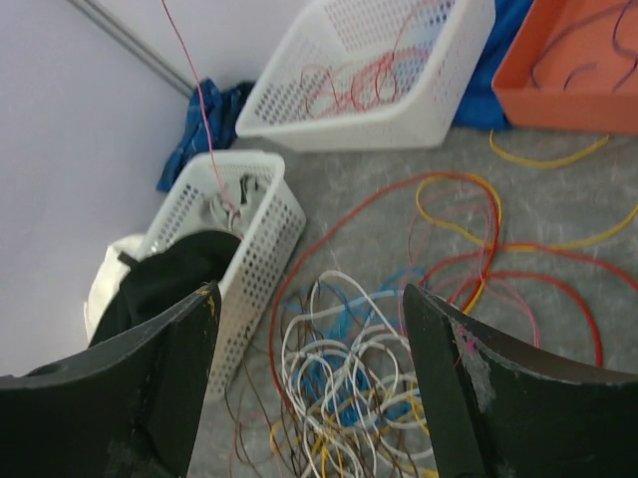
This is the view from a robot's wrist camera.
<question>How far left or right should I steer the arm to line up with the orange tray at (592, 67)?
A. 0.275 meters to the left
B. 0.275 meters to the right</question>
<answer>B</answer>
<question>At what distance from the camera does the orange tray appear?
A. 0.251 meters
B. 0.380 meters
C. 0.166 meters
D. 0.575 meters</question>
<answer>B</answer>
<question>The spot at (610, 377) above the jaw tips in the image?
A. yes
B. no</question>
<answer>B</answer>
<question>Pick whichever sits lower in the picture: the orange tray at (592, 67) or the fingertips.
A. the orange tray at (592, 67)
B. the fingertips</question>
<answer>B</answer>
